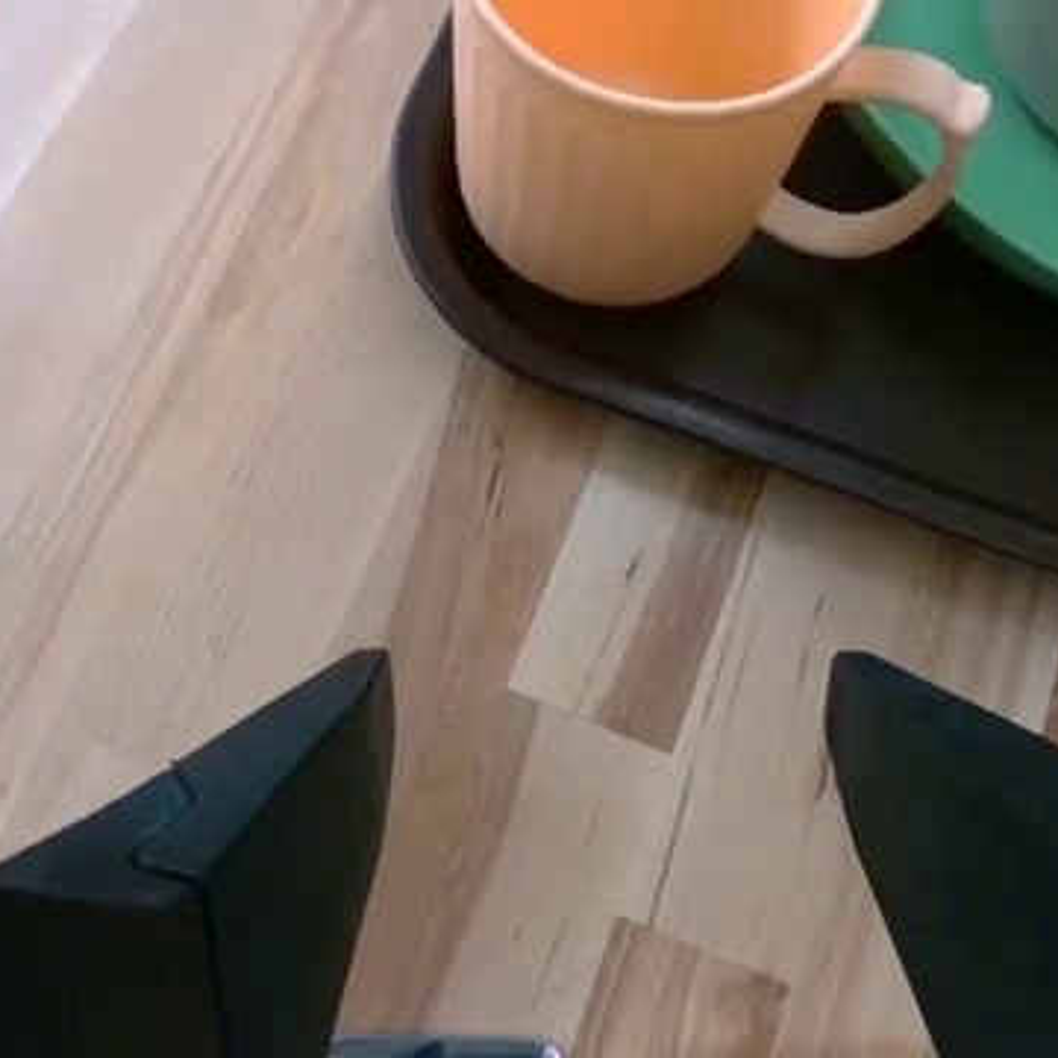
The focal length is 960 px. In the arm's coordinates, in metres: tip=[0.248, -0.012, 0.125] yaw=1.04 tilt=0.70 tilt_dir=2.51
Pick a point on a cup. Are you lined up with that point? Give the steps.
Cup: pixel (639, 104)
Going straight down, the gripper lands at: (541, 797)
Offset right in the image ~ 0.011 m
Offset up in the image ~ 0.116 m
Image right, in the arm's axes = (cos(yaw), sin(yaw)) = (cos(1.04), sin(1.04)) = (0.506, 0.862)
Image up, in the arm's axes = (-sin(yaw), cos(yaw)) = (-0.862, 0.506)
Move = offset right * image right + offset up * image up = 0.011 * (0.506, 0.862) + 0.116 * (-0.862, 0.506) = (-0.094, 0.068) m
New position = tip + move = (0.248, -0.012) + (-0.094, 0.068) = (0.154, 0.056) m
Distance to move = sqrt((-0.094)**2 + 0.068**2) = 0.116 m
Lined up (within 0.02 m)? 0.116 >= 0.02, so no
